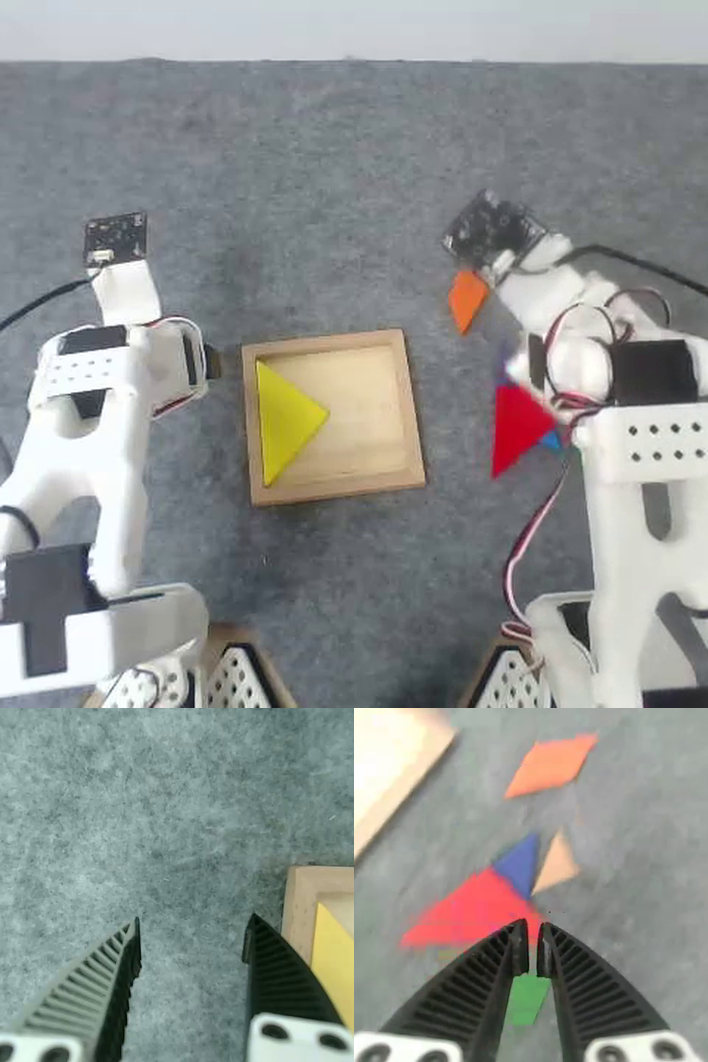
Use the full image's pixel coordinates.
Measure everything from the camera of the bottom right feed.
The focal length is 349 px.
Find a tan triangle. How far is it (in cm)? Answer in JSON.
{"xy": [557, 866], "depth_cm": 24.0}
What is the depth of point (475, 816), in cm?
22.2
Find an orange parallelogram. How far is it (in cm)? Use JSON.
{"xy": [550, 763], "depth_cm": 23.0}
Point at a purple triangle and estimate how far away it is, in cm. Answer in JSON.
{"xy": [520, 863], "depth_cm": 22.7}
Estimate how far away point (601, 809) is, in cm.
25.2
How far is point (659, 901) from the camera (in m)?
0.272
